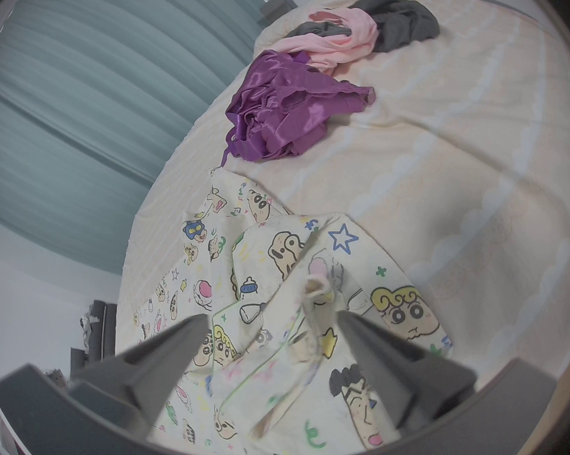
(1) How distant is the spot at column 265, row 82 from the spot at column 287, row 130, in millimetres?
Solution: 121 millimeters.
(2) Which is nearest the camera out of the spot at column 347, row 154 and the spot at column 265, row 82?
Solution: The spot at column 347, row 154.
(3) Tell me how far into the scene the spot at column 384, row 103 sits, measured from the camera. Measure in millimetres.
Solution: 154 millimeters.
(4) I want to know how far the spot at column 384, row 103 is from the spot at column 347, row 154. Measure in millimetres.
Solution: 74 millimeters.
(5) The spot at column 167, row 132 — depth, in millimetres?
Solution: 1100 millimeters.
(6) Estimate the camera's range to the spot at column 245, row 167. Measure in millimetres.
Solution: 282 millimeters.
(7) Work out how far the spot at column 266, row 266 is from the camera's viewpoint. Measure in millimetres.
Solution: 173 millimeters.
